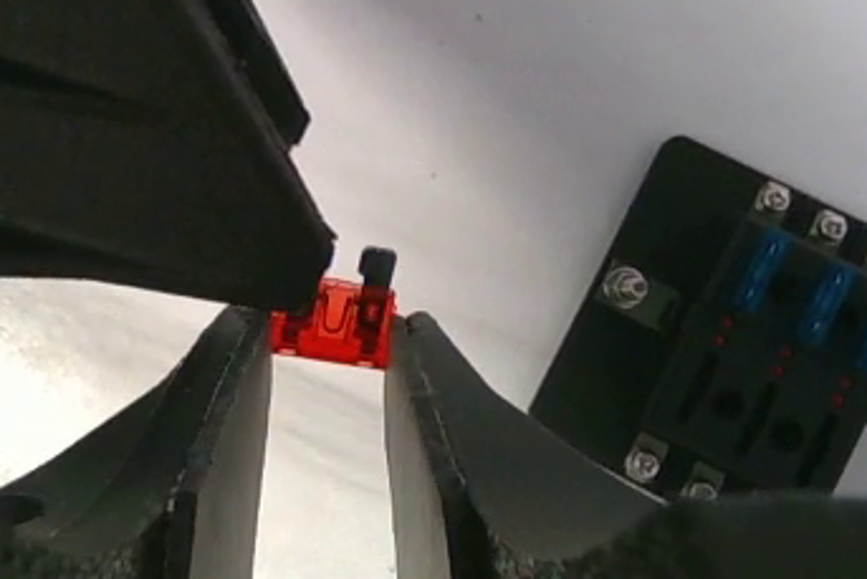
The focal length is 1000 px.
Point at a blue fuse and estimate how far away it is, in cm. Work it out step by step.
Pixel: (835, 286)
Edges: (806, 345), (845, 266)
Apparent size = sqrt((845 - 806)**2 + (345 - 266)**2) = 88 px
Physical size ~ 2.0 cm
Depth = focal length * physical size / apparent size = 1000 * 2.0 / 88 = 22.7 cm
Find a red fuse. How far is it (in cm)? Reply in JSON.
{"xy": [347, 324], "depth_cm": 14.7}
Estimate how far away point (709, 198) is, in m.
0.253
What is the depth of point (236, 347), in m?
0.122
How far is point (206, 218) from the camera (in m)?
0.123
